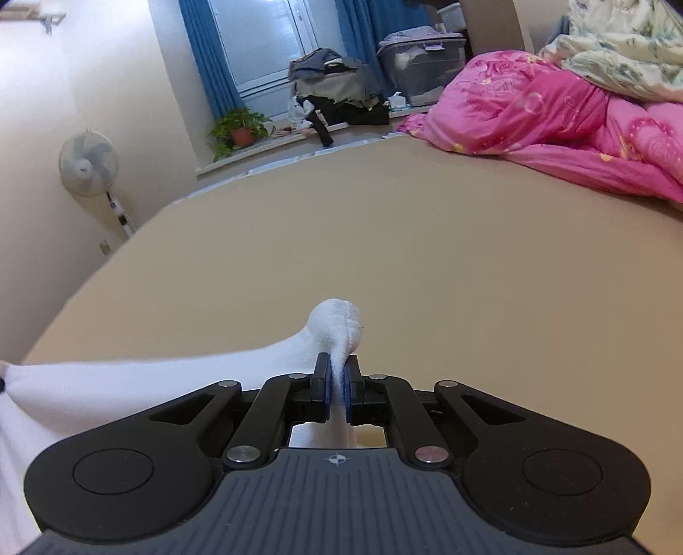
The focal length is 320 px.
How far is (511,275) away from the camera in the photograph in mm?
371

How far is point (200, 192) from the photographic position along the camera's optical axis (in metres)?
1.374

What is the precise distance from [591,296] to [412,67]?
190.4 cm

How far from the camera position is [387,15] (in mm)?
1837

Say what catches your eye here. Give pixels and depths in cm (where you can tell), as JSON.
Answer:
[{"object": "potted plant", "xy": [239, 130], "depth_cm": 204.8}, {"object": "pink quilt", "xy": [555, 115], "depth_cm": 57.8}, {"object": "clear lidded bin", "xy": [421, 68]}]

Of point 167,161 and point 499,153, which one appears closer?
point 499,153

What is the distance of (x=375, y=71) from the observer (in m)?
2.006

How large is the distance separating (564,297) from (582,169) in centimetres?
43.5

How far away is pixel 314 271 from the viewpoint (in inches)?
19.62

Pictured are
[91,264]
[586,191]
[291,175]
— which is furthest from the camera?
[91,264]

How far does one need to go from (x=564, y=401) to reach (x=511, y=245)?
270 mm

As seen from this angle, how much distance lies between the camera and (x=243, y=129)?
205.1 centimetres

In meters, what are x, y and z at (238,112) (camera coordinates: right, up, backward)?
(-0.730, 1.272, -2.010)

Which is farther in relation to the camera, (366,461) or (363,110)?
(363,110)

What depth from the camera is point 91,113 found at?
1.499 metres

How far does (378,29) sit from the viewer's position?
189.9 centimetres

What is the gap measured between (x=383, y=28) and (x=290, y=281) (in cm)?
250.3

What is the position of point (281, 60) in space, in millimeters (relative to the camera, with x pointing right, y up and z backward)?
(-467, 1846, -2107)
